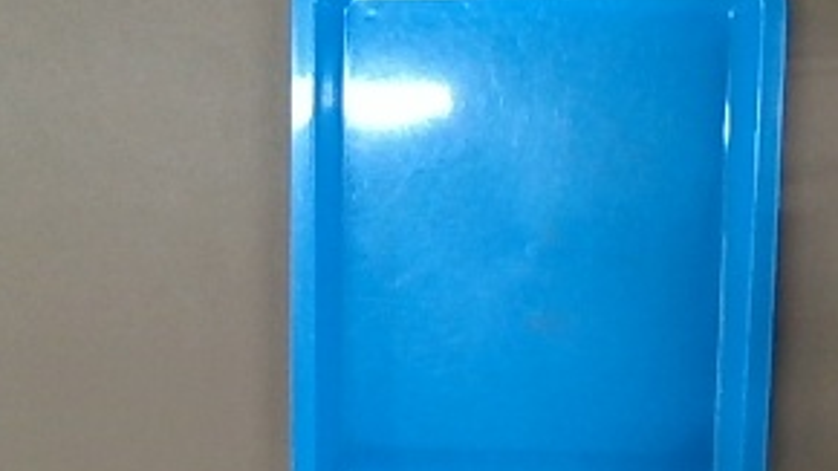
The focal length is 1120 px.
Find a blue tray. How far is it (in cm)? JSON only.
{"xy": [541, 119], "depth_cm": 63.3}
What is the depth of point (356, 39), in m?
0.632
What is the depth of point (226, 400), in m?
0.660
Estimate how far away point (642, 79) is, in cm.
62.9
